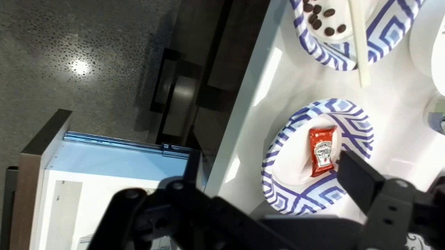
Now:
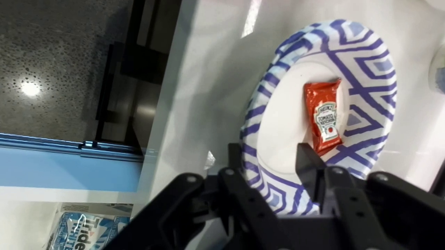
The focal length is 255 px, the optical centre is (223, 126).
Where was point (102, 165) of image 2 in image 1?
[177, 162]
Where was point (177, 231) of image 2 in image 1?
on the gripper
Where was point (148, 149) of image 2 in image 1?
[216, 162]
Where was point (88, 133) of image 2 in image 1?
[139, 118]
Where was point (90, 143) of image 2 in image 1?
[167, 146]
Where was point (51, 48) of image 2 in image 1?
[113, 45]
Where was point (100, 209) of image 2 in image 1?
hidden
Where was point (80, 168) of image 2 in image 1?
[165, 165]
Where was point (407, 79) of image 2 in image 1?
[404, 119]
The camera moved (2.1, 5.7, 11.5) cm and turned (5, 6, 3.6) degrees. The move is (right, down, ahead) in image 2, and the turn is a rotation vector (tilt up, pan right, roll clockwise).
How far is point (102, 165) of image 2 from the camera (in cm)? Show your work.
Match in image 1: (177, 162)
Lens distortion: small
Without the rotation = (177, 162) rotated by (-5, -6, -3.6) degrees = (151, 190)
Disparity in x = 151 - 102 = 49 px
Pixels from centre = 151 - 223 = -72 px
Depth = (focal length · move right - pixels from centre · move ahead) / disparity = (255 · 2.1 - (-72) · 11.5) / 49 = (535.5 - (-828)) / 49 = 1363.5 / 49 = 27.8 cm
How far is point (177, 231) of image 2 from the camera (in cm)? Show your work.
Match in image 1: it moves with the camera, so can't triangulate
Depth by eye ≈ 9.8 cm
